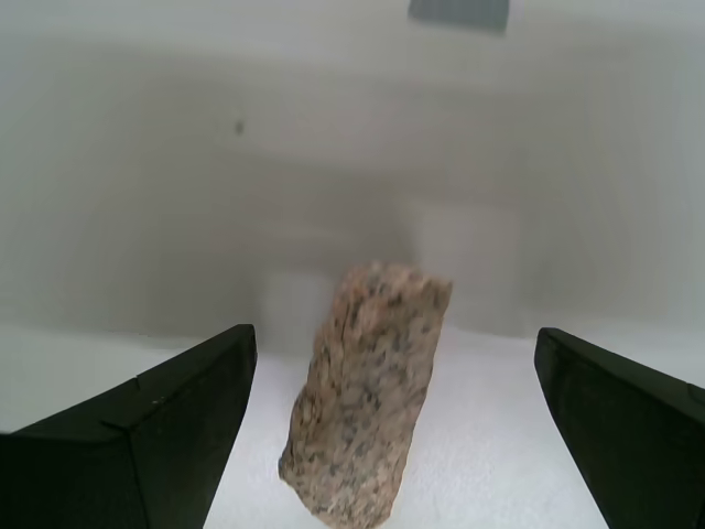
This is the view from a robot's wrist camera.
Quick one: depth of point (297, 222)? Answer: about 0.112 metres
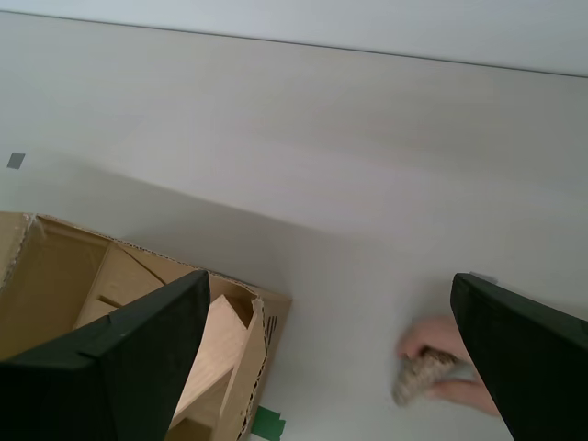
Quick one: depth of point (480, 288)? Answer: about 0.093 metres
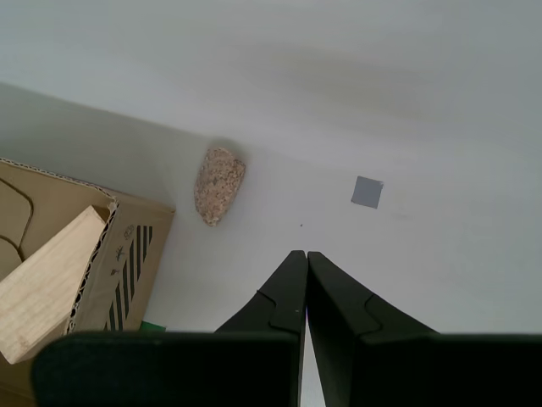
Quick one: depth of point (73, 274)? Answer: about 0.266 metres
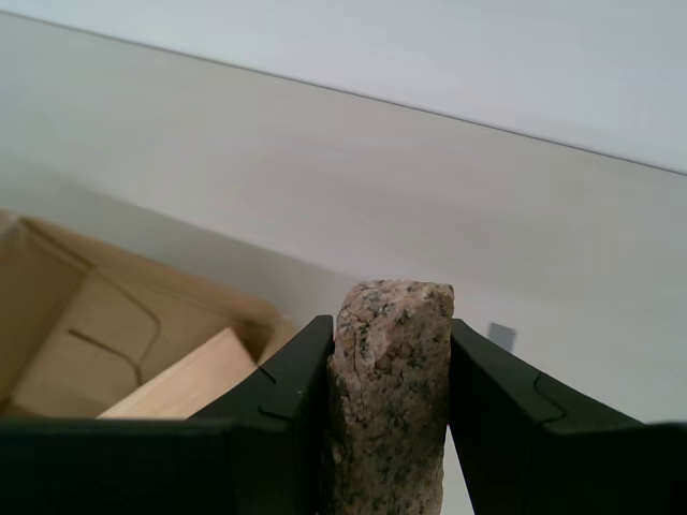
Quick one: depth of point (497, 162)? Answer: about 0.461 metres
